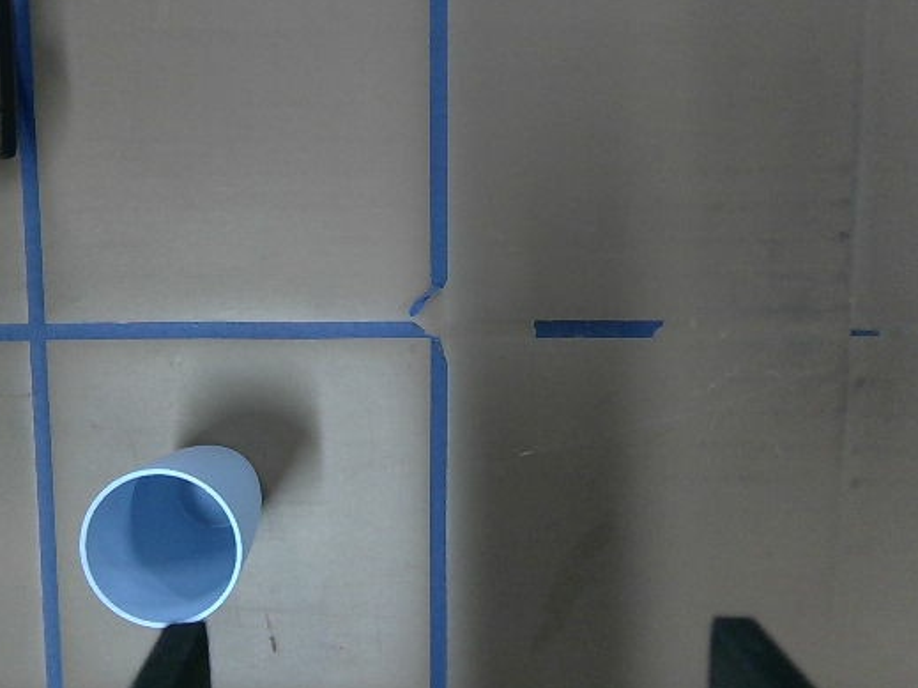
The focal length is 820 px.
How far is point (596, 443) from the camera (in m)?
0.485
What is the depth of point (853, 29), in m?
0.456
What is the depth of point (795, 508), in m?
0.484
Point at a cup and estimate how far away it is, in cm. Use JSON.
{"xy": [167, 538], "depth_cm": 46.8}
